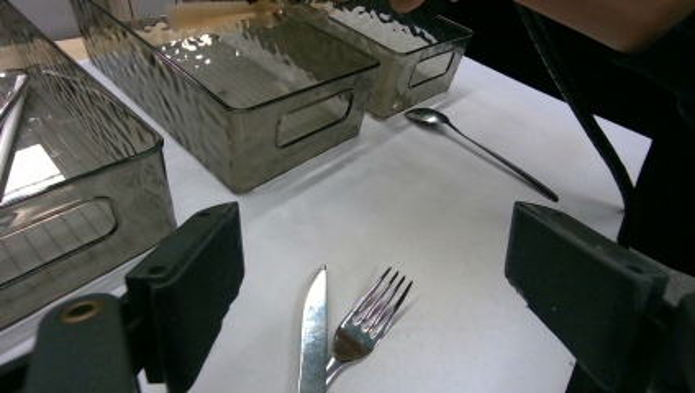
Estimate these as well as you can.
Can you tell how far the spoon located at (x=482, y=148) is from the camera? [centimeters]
Estimated at 38.2cm.

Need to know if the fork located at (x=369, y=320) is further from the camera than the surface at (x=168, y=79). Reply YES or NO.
NO.

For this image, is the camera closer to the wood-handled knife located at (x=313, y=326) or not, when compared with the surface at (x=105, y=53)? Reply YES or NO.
YES.

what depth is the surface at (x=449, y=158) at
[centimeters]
It's roughly 36.3cm from the lens.

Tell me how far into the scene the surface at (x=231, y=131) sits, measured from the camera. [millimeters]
Approximately 232mm.

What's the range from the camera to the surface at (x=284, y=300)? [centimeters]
I'd say 21.9cm.

